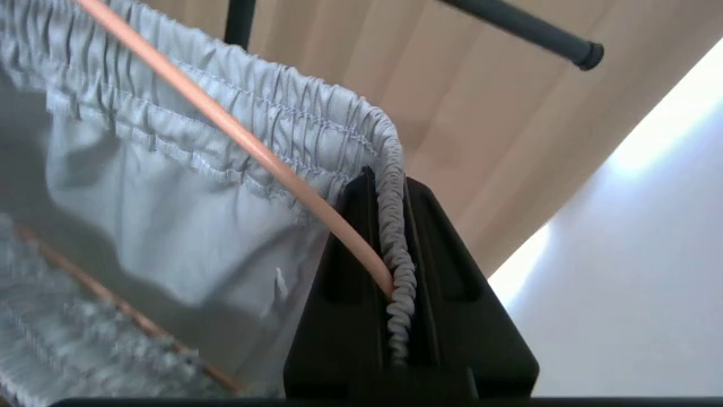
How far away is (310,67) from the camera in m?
0.597
